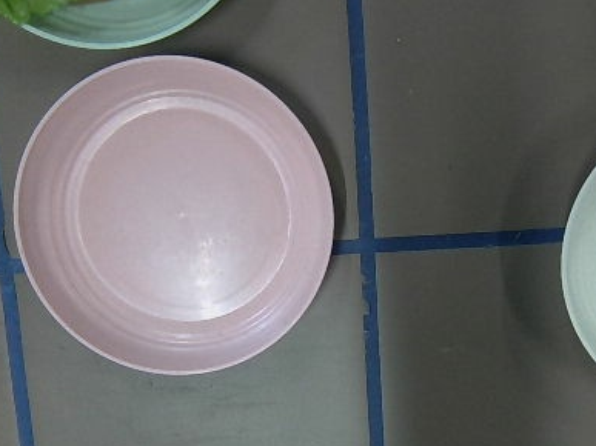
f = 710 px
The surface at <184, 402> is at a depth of 498 millimetres.
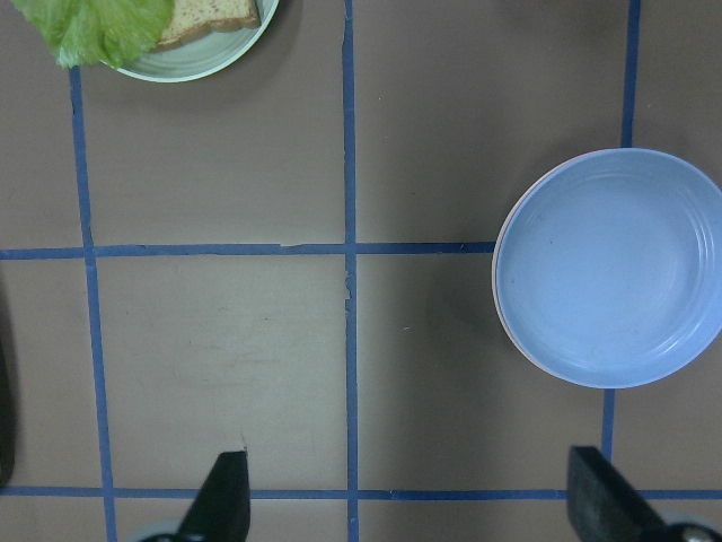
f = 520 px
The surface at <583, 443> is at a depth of 495 millimetres.
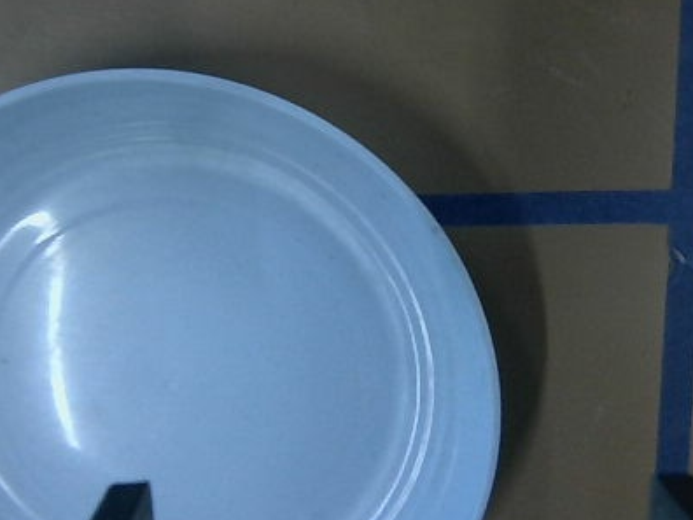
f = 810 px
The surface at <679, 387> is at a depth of 239 millimetres.
